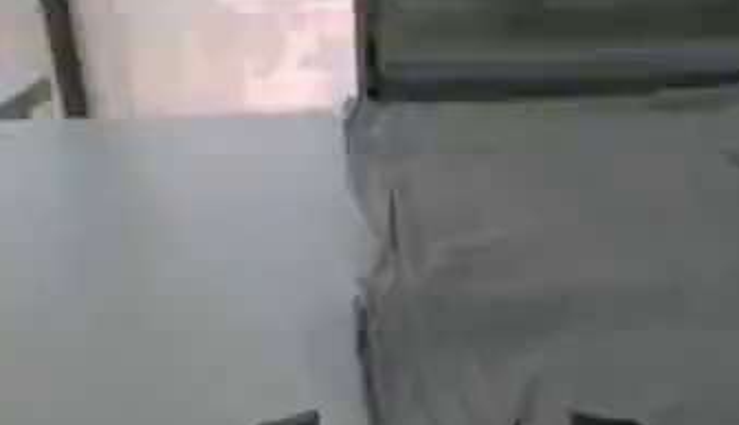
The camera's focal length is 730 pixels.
Distance from camera to the surface at 357,23: does it exceed 200 cm? True or false?
False.
I want to know how far the surface at 348,225 is from the camera. Answer in cm. No need to be exact.
~40 cm.
is the surface at 724,423 more distant from the lens than the surface at 498,31
True or false?
False.
The surface at 51,7 is less than 86 cm from camera, true? True or false?
False.
Roughly how far is the surface at 192,172 from the surface at 51,7 in the actual scene? Answer in cm. No need to be exact.
~141 cm.
Check which of the surface at 155,82 and the surface at 192,172 is farther from the camera.
The surface at 155,82.
